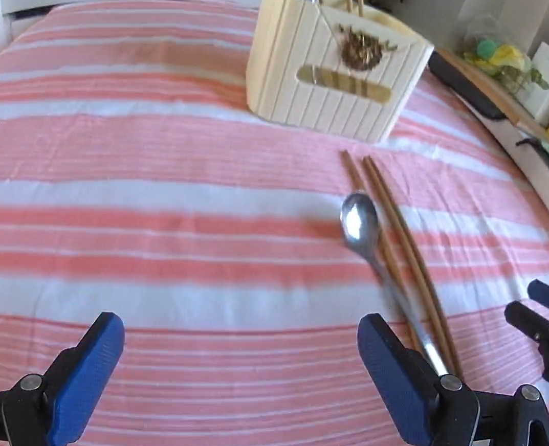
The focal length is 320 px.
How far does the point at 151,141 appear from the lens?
233mm

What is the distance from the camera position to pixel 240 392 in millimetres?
140

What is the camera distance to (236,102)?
302 millimetres

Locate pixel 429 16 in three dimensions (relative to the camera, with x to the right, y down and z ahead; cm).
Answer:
(57.2, -72.8, 84.8)

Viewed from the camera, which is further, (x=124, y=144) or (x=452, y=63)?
(x=452, y=63)

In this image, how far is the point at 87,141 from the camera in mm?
216

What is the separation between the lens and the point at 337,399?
15.0cm

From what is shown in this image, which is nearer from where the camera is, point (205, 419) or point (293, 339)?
point (205, 419)

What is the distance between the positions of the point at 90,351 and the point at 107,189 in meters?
0.15

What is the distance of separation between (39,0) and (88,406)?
804mm

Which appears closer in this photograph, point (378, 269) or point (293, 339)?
point (293, 339)

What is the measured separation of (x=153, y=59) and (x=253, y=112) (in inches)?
6.12

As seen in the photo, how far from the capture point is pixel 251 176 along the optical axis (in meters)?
0.24

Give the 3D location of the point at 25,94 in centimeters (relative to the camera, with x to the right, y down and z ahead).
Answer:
(-25.5, -13.9, 23.4)

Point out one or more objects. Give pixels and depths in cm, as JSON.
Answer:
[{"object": "pink-and-white striped cloth", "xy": [88, 209], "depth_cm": 17.9}]

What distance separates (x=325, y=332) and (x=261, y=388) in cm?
5.0

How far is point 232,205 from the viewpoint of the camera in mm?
215

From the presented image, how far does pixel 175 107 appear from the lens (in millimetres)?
271
